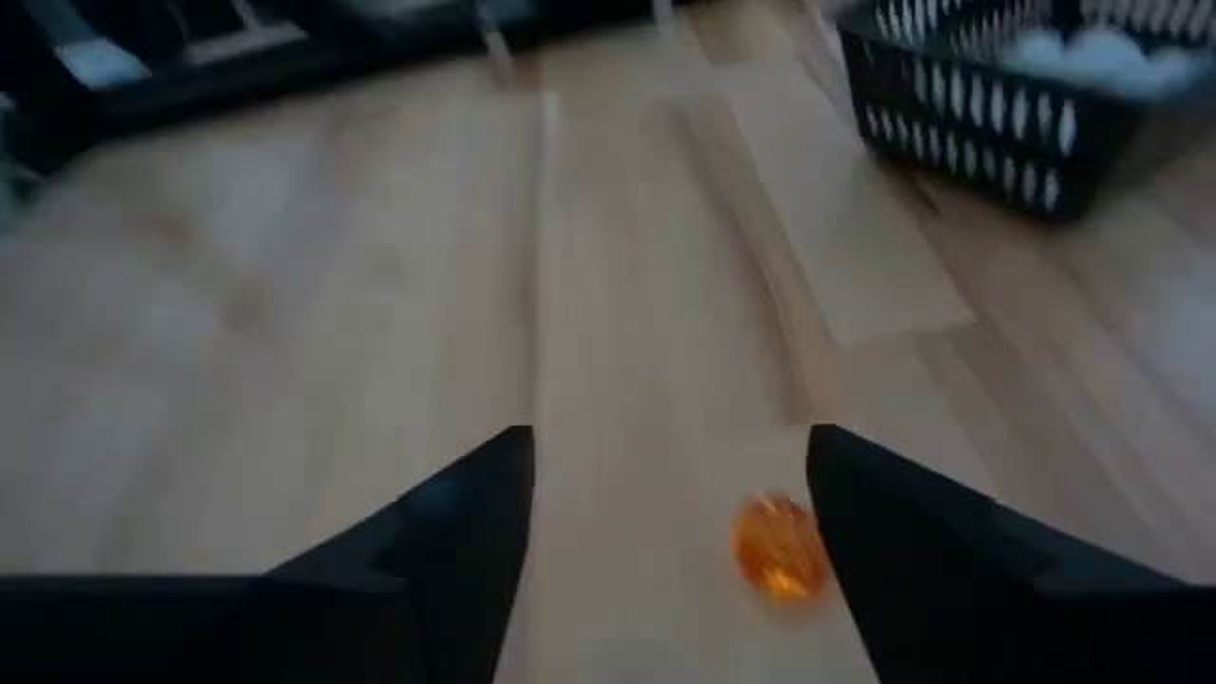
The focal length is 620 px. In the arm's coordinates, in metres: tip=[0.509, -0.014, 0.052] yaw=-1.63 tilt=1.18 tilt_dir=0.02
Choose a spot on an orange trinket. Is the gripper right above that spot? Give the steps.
Orange trinket: pixel (779, 544)
Going straight down, the gripper lands at: (700, 585)
Offset right in the picture ~ 0.020 m
Offset up in the picture ~ 0.008 m
Picture right, in the arm's axes = (cos(yaw), sin(yaw)) = (cos(-1.63), sin(-1.63)) = (-0.059, -0.998)
Picture up, in the arm's axes = (-sin(yaw), cos(yaw)) = (0.998, -0.059)
Move = offset right * picture right + offset up * picture up = 0.020 * (-0.059, -0.998) + 0.008 * (0.998, -0.059) = (0.007, -0.020) m
Goal = tip + move = (0.509, -0.014) + (0.007, -0.020) = (0.516, -0.034) m
Distance to move = sqrt(0.007**2 + (-0.020)**2) = 0.021 m
Lined up (within 0.02 m)? 0.021 >= 0.02, so no
